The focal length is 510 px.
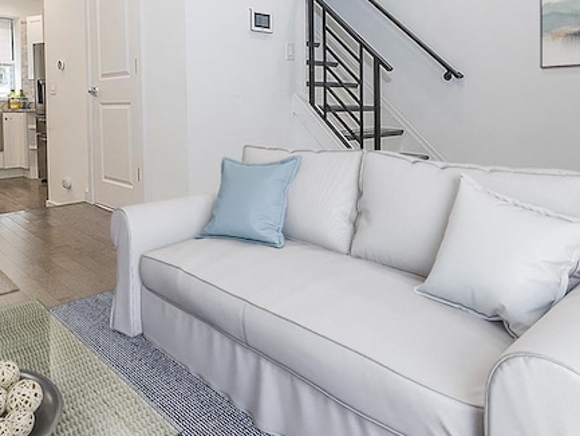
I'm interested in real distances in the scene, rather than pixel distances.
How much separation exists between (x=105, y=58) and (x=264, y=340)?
3.32 metres

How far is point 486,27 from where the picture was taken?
4.07 metres

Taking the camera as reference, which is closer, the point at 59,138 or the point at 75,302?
the point at 75,302

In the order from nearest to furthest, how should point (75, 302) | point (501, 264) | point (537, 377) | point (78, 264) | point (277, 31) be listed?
point (537, 377) < point (501, 264) < point (75, 302) < point (78, 264) < point (277, 31)

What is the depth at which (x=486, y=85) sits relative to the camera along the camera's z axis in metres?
4.17

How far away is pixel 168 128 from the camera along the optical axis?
3494mm

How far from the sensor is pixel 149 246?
2133 millimetres

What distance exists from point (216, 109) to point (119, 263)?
165cm

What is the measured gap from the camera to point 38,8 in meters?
7.39

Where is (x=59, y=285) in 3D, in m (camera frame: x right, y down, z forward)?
(-1.28, 0.33, 2.81)

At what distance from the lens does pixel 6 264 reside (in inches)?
122

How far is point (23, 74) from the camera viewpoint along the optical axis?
723cm

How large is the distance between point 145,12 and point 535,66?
119 inches

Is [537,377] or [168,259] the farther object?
[168,259]

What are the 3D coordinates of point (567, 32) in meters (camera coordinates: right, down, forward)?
(2.04, -1.41, 3.71)

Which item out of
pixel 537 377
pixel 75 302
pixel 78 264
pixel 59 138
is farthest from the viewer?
pixel 59 138

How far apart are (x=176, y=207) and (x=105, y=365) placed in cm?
98

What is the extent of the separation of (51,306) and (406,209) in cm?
177

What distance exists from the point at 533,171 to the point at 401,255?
0.51 meters

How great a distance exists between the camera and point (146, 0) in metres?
3.45

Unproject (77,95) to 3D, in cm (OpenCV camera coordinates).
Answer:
(-202, -117, 450)

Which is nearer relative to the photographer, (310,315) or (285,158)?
(310,315)

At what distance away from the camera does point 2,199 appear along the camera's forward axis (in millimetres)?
5195
